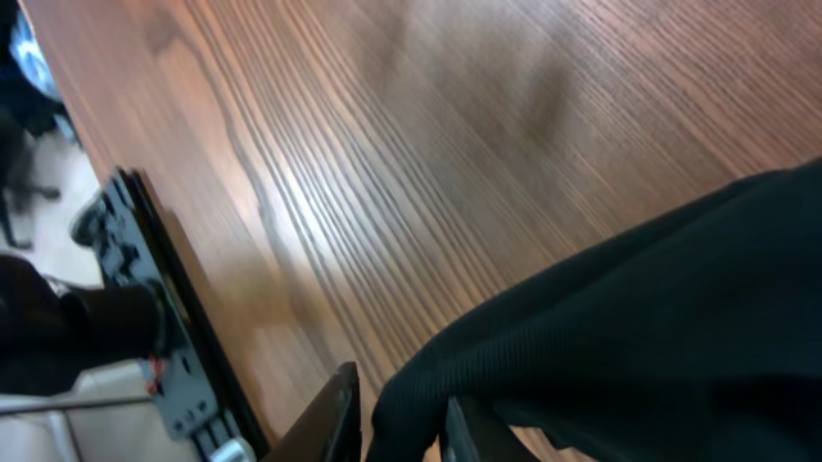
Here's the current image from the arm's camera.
How far is the dark fabric at <672, 392> laterally from where the fingertips are? Reply in plain English.
Answer:
About 99 mm to the right.
To aim at the dark fabric at <672, 392>, must I shift up or down in what my camera sees? Reply in plain English.
Answer:
Needs to go down.
How much does the wrist need to advance for the fingertips to be even with the dark fabric at <672, 392>? Reply in plain English.
Answer:
Approx. 45 mm.
